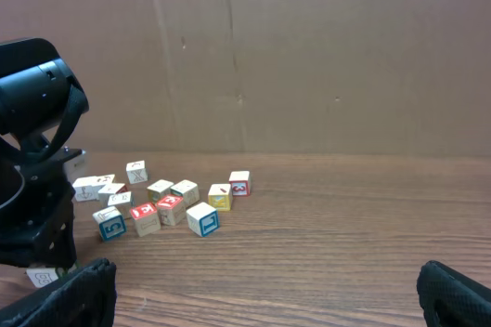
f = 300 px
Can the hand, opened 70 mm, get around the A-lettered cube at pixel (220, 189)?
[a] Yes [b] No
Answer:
[a]
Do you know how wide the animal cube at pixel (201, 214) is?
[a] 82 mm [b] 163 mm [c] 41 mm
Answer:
[c]
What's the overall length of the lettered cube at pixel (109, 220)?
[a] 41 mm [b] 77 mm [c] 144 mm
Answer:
[a]
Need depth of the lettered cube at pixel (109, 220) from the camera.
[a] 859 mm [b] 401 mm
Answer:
[b]
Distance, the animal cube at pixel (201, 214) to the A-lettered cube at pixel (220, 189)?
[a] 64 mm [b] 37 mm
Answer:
[a]
